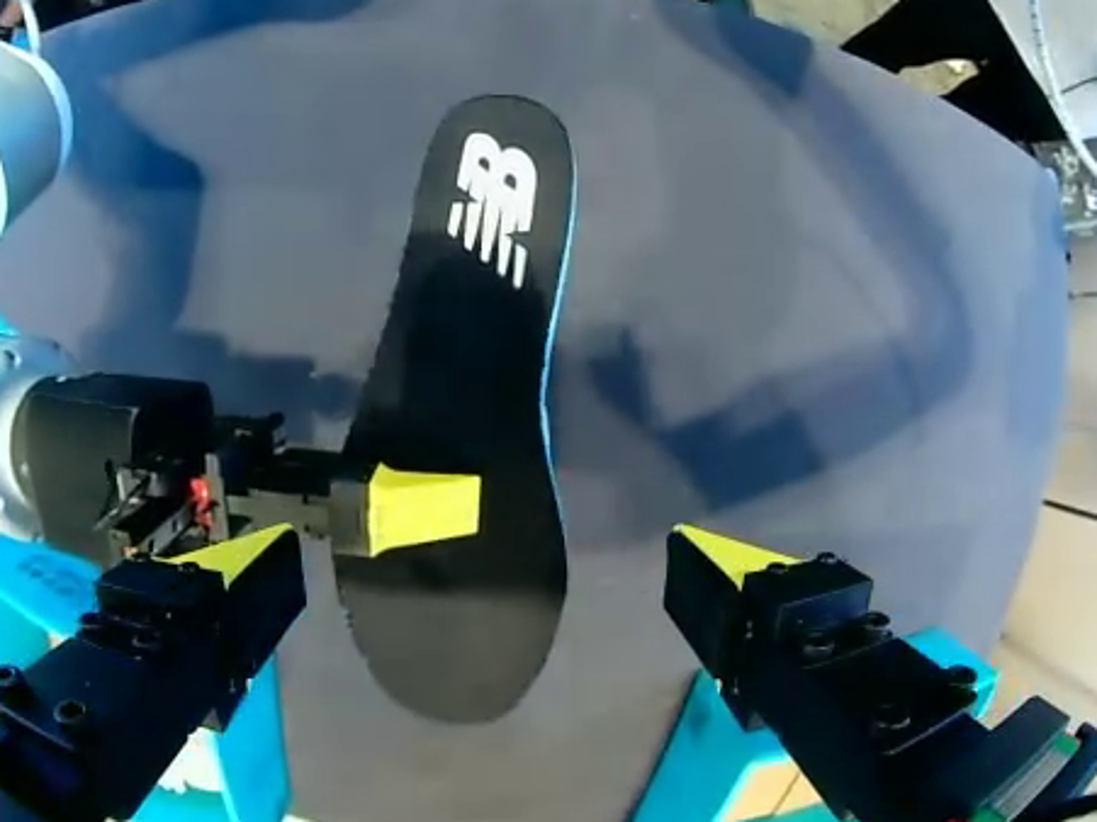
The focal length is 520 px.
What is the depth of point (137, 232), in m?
0.409
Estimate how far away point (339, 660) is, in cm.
39.9
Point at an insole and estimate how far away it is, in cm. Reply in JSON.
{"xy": [456, 618], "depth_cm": 17.4}
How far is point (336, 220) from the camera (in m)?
0.403
